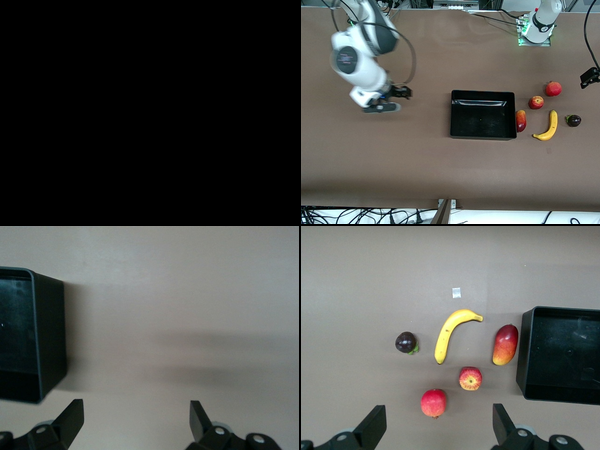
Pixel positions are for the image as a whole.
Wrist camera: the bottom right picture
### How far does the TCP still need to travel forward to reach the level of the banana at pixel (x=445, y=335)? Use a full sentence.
The fingertips would draw even with the banana at pixel (x=445, y=335) after a forward move of 364 millimetres.

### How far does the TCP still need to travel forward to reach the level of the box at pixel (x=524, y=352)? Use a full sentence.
The fingertips would draw even with the box at pixel (x=524, y=352) after a forward move of 321 millimetres.

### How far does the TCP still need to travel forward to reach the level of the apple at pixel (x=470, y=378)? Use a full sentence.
The fingertips would draw even with the apple at pixel (x=470, y=378) after a forward move of 338 millimetres.

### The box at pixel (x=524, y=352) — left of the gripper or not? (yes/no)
No

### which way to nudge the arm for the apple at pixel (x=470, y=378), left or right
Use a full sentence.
The lateral correction needed for the apple at pixel (x=470, y=378) is to the right.

